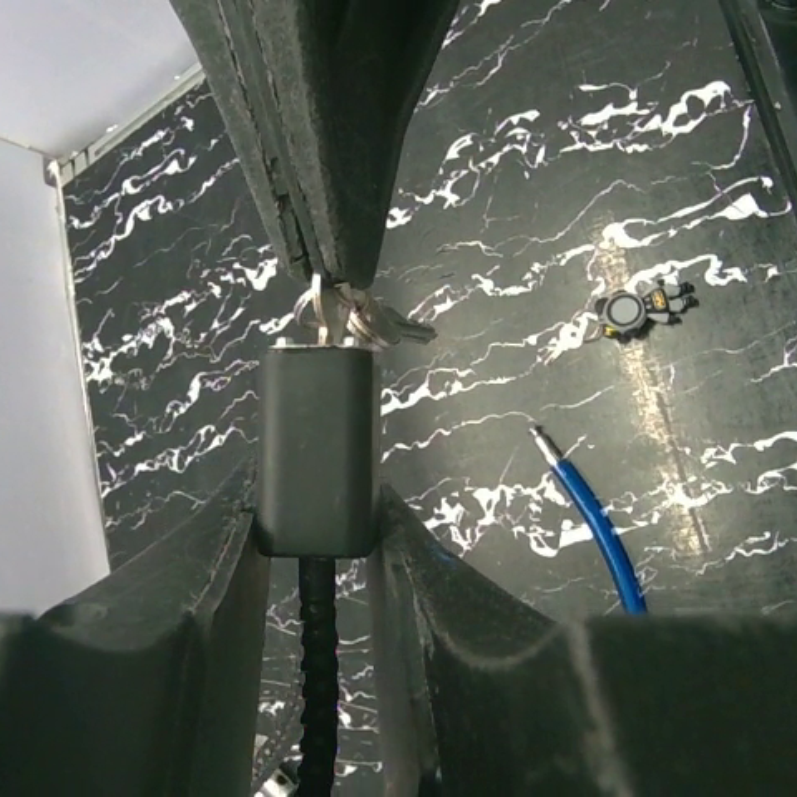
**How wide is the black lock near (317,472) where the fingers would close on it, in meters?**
About 0.017 meters.

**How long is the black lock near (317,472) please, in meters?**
About 0.030 meters.

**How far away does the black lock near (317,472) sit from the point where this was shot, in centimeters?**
About 10.2 centimeters.

